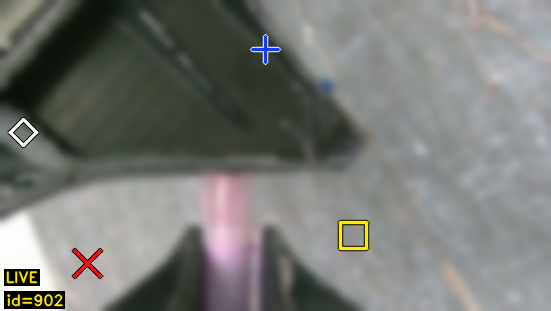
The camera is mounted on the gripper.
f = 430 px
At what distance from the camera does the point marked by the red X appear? Roughly 52.4 centimeters.
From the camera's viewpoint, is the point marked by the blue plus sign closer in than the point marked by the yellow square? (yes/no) Yes.
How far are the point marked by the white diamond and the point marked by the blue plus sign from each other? Roughly 6.3 centimeters.
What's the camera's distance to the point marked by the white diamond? Roughly 8.5 centimeters.
